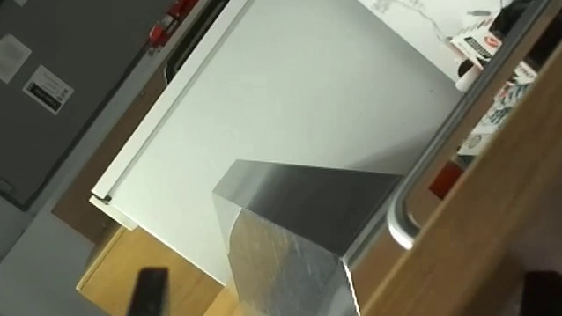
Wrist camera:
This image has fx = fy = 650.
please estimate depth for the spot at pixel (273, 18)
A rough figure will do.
About 69 inches.
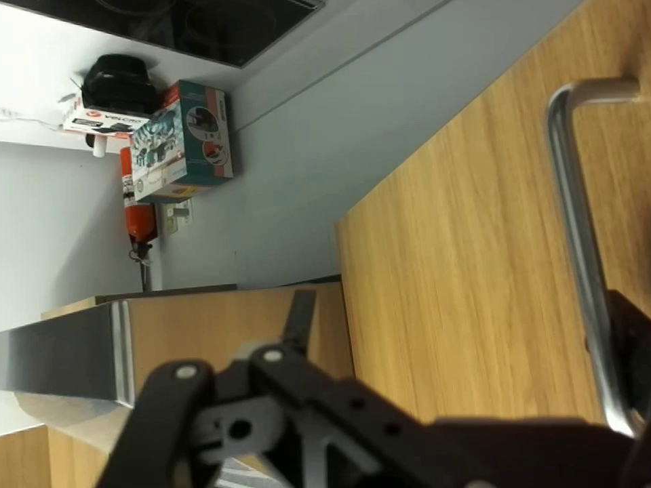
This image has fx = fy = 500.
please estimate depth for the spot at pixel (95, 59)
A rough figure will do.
About 44 inches.
